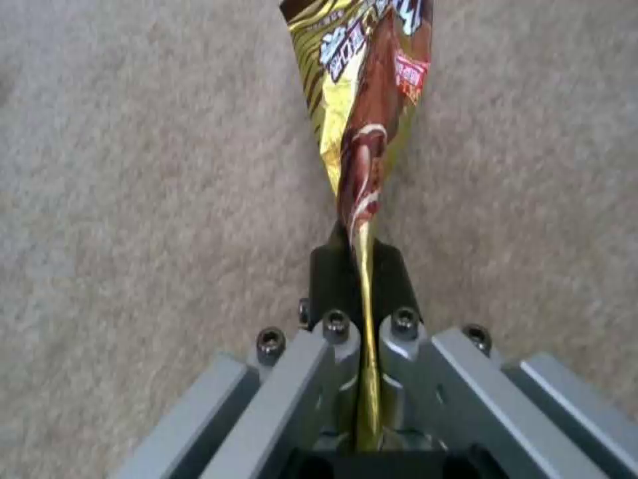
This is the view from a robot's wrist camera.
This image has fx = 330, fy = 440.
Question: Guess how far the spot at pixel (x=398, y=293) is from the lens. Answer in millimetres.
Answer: Looks like 104 millimetres.

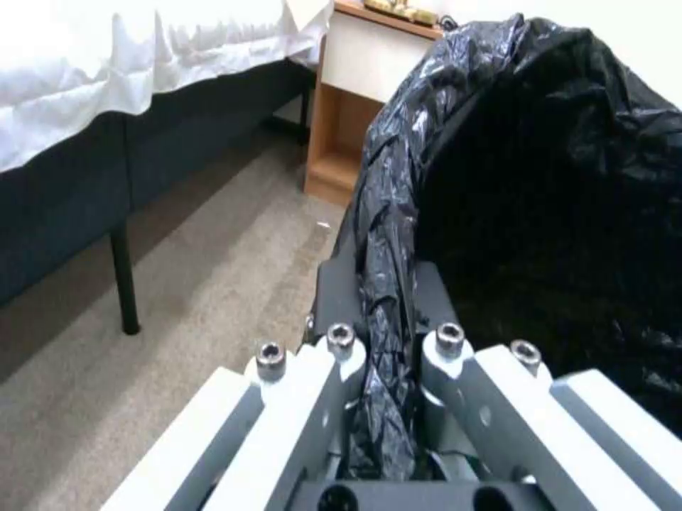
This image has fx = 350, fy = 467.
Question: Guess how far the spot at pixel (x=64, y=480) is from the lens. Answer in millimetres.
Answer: Looks like 443 millimetres.

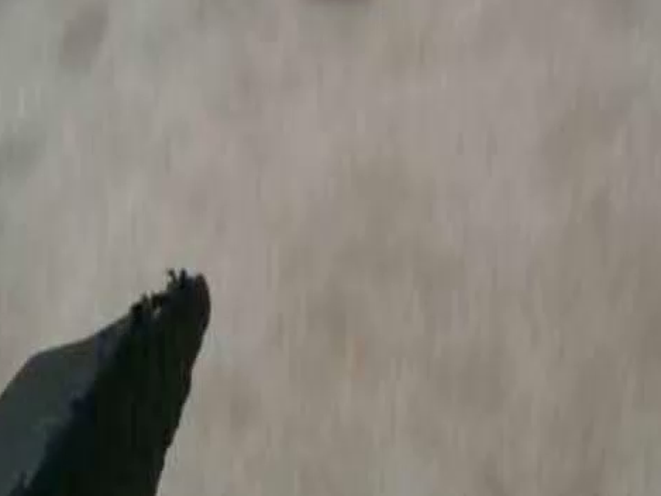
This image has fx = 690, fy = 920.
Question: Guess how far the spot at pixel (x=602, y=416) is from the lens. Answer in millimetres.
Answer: Looks like 323 millimetres.

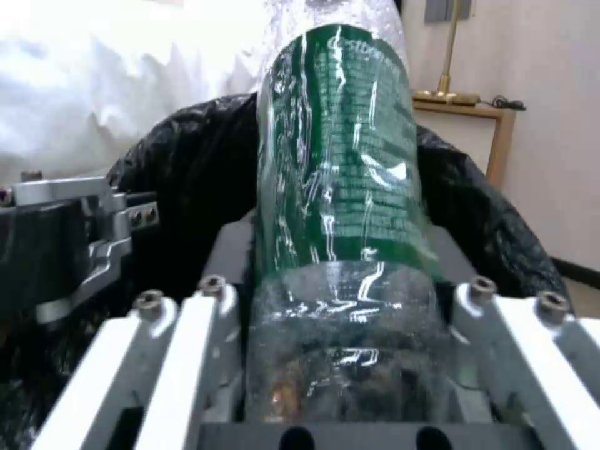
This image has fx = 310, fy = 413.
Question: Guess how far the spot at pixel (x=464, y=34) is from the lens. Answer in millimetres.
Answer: Looks like 1180 millimetres.

